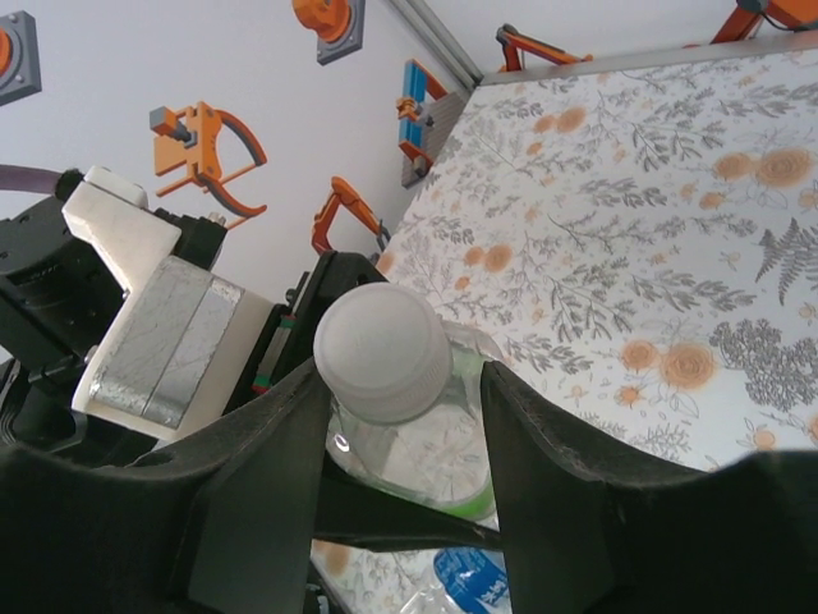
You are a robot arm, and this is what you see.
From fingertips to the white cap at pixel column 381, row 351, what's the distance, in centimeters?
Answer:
3.3 cm
